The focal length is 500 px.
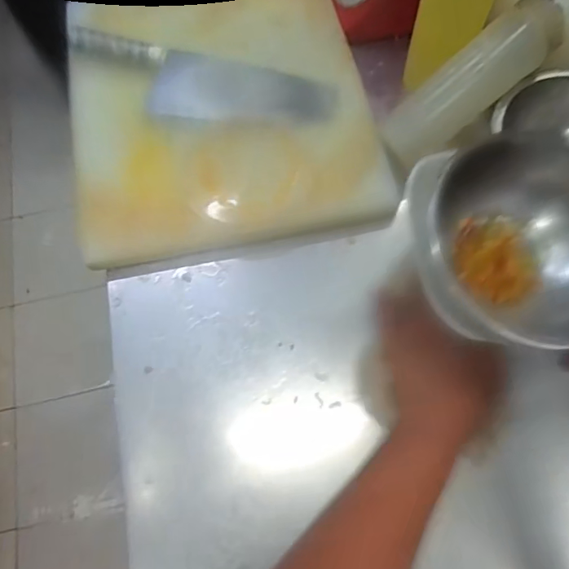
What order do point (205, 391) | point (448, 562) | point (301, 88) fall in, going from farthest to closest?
1. point (301, 88)
2. point (205, 391)
3. point (448, 562)

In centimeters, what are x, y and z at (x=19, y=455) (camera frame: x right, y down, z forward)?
(-69.4, 44.7, 130.6)

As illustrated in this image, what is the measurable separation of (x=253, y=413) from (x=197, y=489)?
3.24 inches

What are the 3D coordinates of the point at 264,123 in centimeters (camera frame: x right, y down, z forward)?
(-2.2, -18.1, 56.1)

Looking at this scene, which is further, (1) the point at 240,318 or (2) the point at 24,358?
(2) the point at 24,358

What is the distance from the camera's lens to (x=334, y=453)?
1.509 feet

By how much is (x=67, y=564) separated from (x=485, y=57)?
1.42m

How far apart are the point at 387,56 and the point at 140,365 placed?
0.47 m

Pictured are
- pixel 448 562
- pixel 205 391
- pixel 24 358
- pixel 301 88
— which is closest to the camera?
pixel 448 562

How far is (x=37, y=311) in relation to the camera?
4.657 feet

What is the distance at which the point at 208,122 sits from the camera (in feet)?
1.83

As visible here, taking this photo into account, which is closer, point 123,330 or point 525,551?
point 525,551

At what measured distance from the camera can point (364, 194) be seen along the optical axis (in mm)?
538

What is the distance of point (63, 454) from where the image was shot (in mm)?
1334

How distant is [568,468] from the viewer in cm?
45.3

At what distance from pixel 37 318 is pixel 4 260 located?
282 mm

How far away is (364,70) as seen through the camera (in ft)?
2.04

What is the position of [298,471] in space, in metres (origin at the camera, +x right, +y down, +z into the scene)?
(0.013, 0.169, 0.452)

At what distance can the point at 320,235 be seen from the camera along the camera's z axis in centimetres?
54.7

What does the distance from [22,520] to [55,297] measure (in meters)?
0.59

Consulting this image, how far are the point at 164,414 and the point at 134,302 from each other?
11.9cm

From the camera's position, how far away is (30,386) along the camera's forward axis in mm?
1367

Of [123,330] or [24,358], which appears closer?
[123,330]
